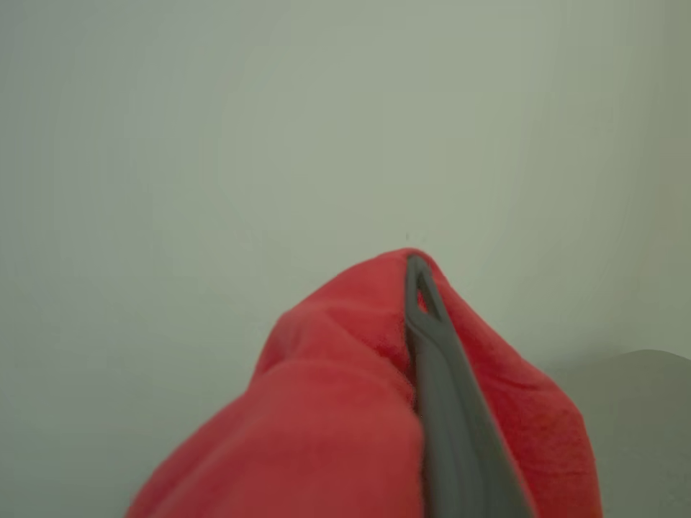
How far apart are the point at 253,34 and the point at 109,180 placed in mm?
210

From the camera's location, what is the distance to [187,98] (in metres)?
0.38

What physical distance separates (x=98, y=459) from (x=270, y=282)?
329 millimetres

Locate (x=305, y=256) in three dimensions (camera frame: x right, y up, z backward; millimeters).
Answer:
(-51, 3, -481)

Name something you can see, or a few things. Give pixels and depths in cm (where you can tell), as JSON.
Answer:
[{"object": "red garment", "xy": [340, 403]}, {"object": "pale wall", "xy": [210, 143], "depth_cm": 39.7}, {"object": "seat", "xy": [678, 432], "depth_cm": 40.6}]

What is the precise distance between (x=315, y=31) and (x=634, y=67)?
1.783 feet

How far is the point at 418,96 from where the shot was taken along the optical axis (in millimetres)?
449

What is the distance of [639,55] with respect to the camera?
52.6 centimetres

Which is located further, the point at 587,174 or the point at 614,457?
the point at 587,174

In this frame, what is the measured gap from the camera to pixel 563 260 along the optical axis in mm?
632

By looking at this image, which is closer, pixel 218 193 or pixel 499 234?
pixel 218 193

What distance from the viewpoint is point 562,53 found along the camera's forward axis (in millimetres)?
485

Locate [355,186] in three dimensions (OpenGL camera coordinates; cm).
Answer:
(1.4, 9.5, -46.6)

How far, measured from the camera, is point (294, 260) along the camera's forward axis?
1.568 feet

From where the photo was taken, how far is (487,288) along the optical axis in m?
0.60

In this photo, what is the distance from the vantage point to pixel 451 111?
0.47 metres

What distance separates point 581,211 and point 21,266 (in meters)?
0.80
